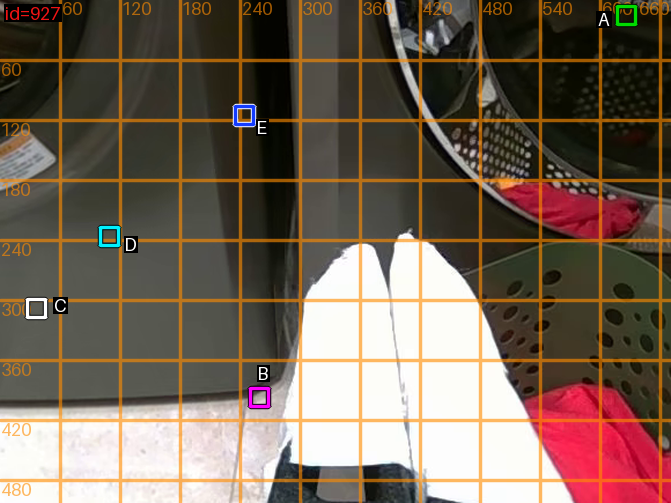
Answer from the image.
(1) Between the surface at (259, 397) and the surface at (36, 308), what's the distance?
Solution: 28.5 centimeters
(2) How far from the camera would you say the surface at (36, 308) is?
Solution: 78.2 centimeters
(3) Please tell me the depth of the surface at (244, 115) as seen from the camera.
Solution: 67.3 centimeters
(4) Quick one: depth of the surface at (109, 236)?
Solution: 72.7 centimeters
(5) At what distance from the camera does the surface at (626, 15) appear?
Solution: 56.1 centimeters
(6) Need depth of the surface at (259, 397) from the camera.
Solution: 91.5 centimeters
